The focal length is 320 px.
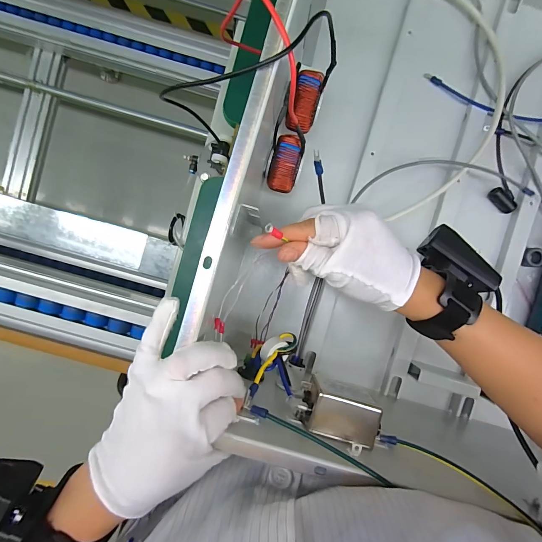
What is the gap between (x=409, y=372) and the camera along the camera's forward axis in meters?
0.47

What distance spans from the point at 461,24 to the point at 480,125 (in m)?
0.15

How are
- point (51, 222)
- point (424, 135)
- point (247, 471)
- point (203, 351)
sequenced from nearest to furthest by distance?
1. point (203, 351)
2. point (247, 471)
3. point (424, 135)
4. point (51, 222)

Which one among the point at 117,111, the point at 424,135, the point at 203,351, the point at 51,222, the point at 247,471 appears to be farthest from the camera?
the point at 117,111

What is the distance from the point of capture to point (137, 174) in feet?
5.11

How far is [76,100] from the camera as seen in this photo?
1075 mm

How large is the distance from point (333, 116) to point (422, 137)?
0.438 ft

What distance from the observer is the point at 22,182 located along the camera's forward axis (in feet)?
3.31

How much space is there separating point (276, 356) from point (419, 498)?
167mm

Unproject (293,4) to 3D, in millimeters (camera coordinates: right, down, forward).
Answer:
(17, -201, 241)

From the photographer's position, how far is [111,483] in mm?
227

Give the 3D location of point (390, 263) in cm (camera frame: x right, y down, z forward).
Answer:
(9.2, -0.5, 24.8)

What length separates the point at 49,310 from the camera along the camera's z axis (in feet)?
1.73

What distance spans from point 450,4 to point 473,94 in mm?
131

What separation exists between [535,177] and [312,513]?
52.4 centimetres

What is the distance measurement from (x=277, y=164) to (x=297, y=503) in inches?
12.93

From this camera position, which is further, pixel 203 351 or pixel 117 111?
pixel 117 111

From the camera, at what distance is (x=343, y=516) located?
0.689 ft

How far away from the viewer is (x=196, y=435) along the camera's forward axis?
0.23 meters

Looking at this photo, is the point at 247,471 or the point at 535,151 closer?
the point at 247,471

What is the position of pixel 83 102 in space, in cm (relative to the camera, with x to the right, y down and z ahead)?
(-63.1, -56.6, 108.3)

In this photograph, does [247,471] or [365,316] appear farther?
[365,316]

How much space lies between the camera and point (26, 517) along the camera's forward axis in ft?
0.73
